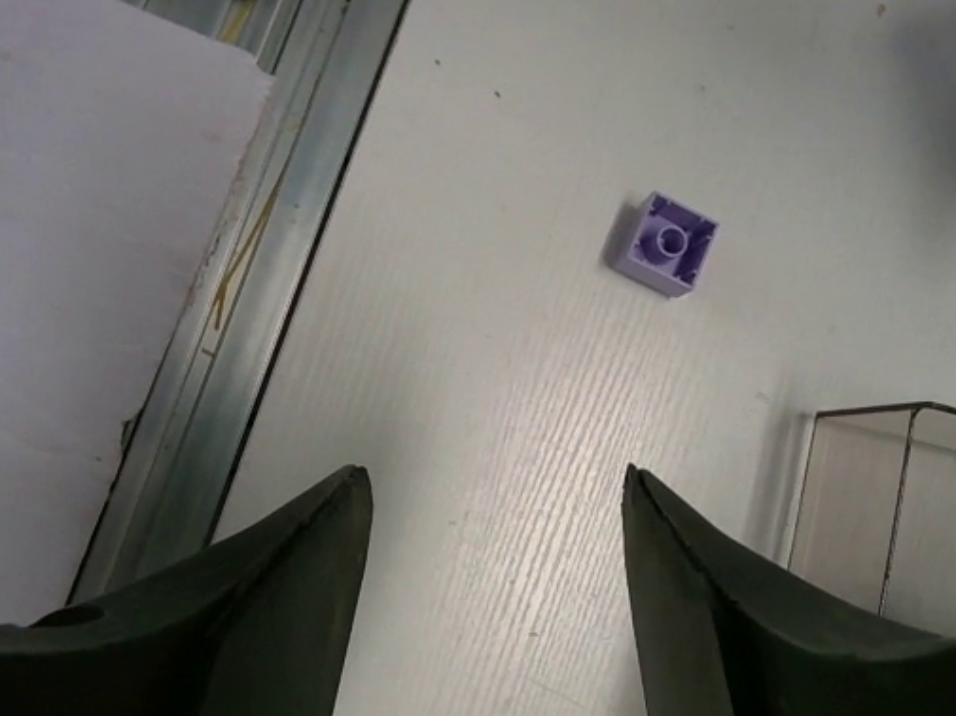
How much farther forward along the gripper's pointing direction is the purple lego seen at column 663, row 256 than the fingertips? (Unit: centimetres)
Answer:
15.9 centimetres.
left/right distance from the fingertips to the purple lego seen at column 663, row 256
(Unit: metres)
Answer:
Right: 0.062 metres.
